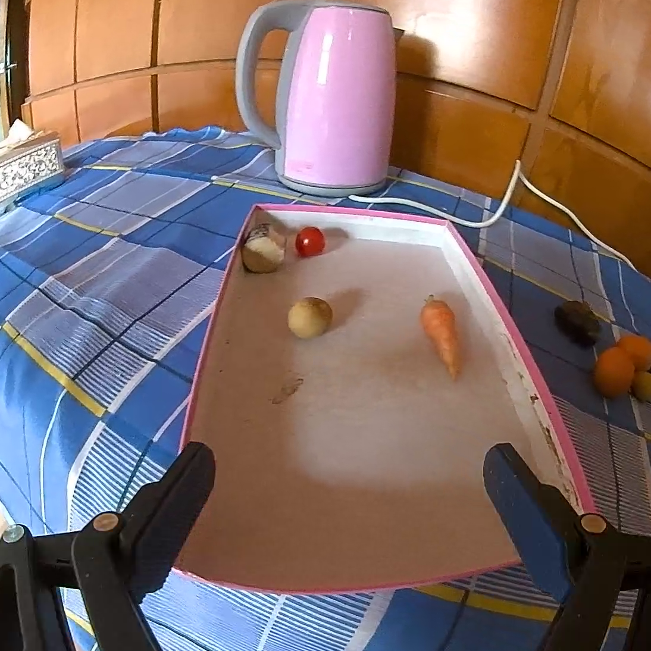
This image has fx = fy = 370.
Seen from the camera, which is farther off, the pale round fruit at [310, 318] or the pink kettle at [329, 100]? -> Of the pale round fruit at [310, 318] and the pink kettle at [329, 100], the camera is farther from the pink kettle.
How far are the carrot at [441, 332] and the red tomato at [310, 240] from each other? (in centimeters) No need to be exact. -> The carrot at [441, 332] and the red tomato at [310, 240] sit about 13 centimeters from each other.
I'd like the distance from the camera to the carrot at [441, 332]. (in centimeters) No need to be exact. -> Looking through the camera, the carrot at [441, 332] is about 23 centimeters away.
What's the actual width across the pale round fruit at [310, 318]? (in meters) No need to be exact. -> The breadth of the pale round fruit at [310, 318] is about 0.03 meters.
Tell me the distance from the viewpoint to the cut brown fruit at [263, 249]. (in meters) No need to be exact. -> The cut brown fruit at [263, 249] lies at roughly 0.26 meters from the camera.
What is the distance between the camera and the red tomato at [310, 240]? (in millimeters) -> Measured from the camera, the red tomato at [310, 240] is 288 millimeters away.
